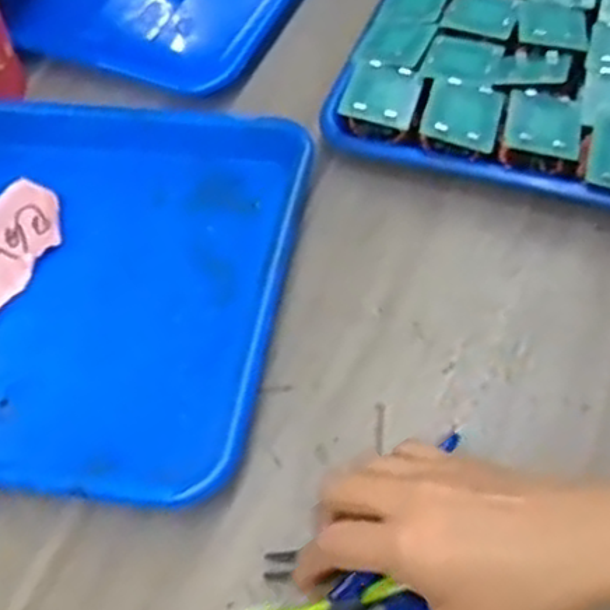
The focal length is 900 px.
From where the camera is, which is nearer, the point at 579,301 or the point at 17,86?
the point at 579,301

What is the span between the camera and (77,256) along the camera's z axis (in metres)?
0.579

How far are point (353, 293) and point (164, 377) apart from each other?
117 millimetres

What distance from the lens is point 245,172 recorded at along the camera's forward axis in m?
0.572

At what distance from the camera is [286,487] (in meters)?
0.485

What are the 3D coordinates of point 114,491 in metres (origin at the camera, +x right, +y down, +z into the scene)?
(-0.092, 0.090, 0.471)

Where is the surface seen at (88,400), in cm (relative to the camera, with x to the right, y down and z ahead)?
(-11.9, 5.2, 53.2)

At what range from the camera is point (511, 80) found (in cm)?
53.9

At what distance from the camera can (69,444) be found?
516 millimetres

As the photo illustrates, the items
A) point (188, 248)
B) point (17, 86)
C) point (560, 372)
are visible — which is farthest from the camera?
point (17, 86)

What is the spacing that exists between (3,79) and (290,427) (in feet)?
1.075

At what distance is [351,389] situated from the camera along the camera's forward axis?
0.506 metres

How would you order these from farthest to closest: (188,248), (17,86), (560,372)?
1. (17,86)
2. (188,248)
3. (560,372)

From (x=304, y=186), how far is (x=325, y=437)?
0.521ft

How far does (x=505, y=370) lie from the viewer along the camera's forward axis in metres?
0.503

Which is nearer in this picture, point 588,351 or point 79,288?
point 588,351

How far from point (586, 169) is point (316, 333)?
0.183 m

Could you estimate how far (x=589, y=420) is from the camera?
48.0 centimetres

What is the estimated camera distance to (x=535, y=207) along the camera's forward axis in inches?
22.00

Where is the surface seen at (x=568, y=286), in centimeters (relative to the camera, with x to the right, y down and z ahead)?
(15.6, -1.1, 52.7)

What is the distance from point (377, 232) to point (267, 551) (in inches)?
7.73

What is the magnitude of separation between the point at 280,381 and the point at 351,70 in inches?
8.29
